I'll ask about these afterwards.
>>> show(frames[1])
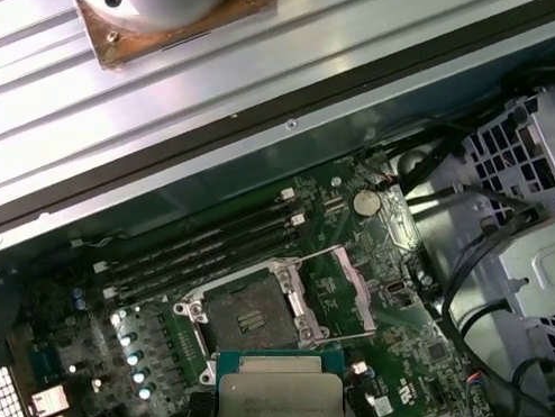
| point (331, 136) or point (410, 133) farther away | point (410, 133) |
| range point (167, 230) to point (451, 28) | 0.285 m |
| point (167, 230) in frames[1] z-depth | 0.335 m |
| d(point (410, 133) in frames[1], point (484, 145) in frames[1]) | 0.056 m |
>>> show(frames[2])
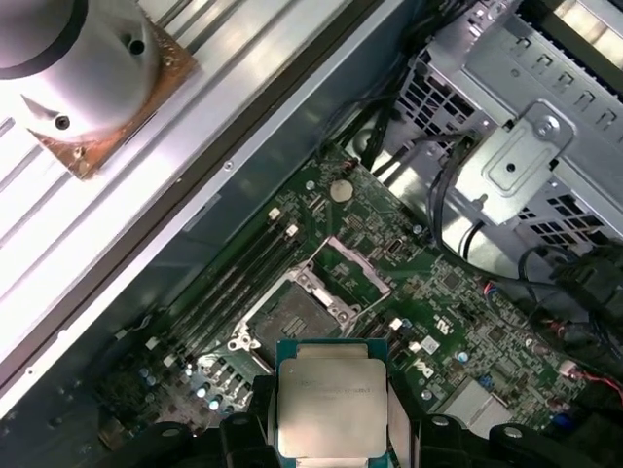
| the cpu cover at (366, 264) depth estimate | 0.333 m |
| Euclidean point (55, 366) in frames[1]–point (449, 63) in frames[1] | 0.322 m |
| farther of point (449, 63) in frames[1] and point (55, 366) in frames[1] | point (55, 366) in frames[1] |
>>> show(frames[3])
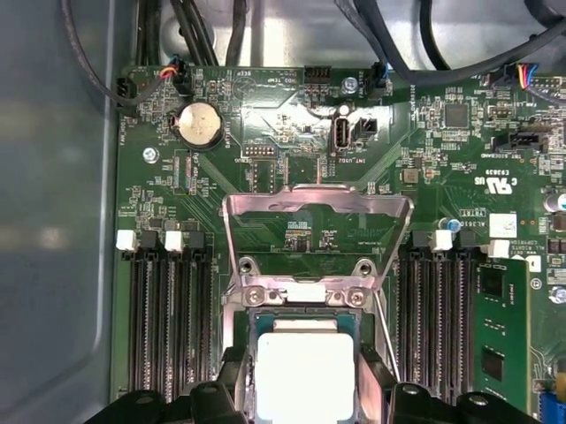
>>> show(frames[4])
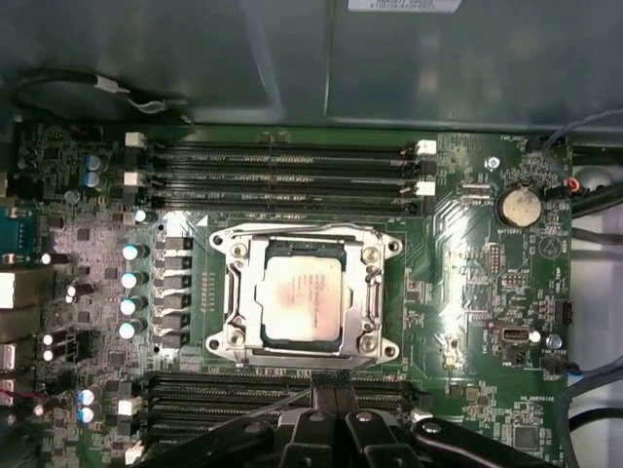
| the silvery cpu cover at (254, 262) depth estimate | 0.201 m |
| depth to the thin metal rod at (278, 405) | 0.200 m |
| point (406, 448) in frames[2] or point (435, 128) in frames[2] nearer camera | point (406, 448) in frames[2] |
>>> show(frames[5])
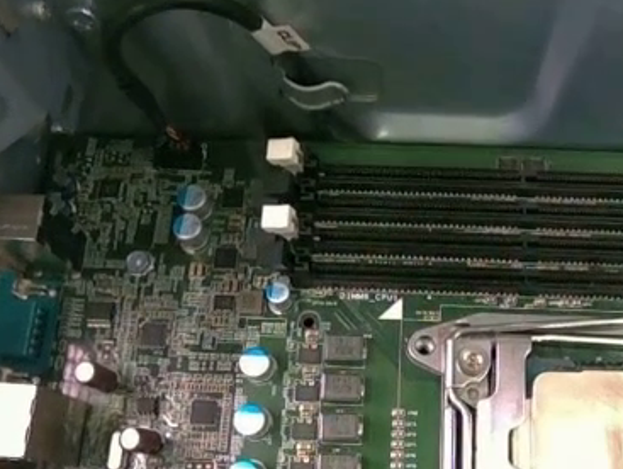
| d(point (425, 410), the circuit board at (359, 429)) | 0.019 m |
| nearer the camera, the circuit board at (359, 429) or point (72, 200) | the circuit board at (359, 429) |
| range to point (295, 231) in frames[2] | 0.319 m |
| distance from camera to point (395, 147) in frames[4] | 0.205 m |
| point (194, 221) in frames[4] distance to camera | 0.208 m |
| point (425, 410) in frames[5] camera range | 0.173 m |
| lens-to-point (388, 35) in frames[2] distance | 0.265 m |
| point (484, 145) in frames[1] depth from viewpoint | 0.336 m |
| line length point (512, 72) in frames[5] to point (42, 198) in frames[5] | 0.125 m |
